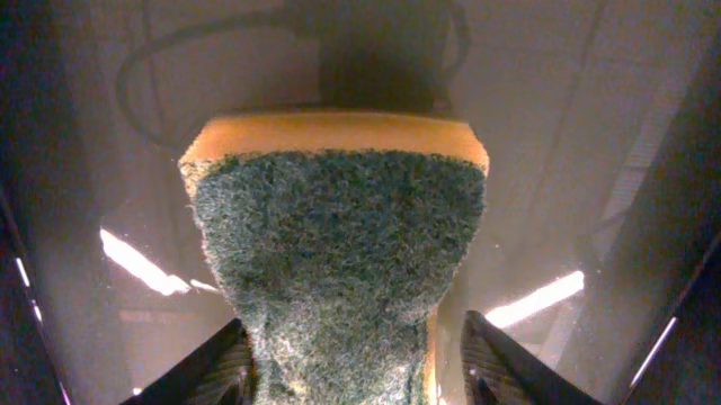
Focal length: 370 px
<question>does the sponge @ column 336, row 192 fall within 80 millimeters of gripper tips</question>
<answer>Yes.</answer>
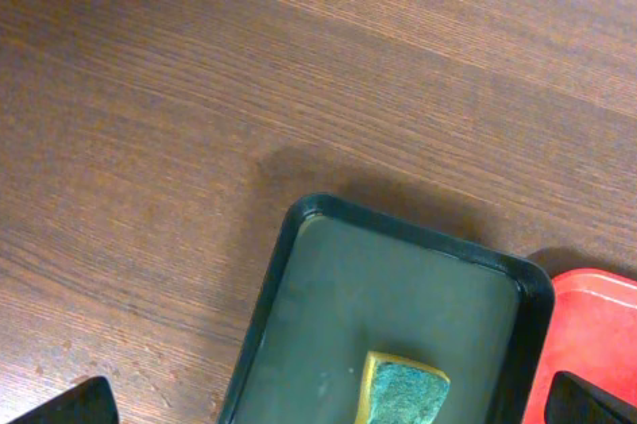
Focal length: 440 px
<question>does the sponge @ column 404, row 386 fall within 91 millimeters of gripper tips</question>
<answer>No.</answer>
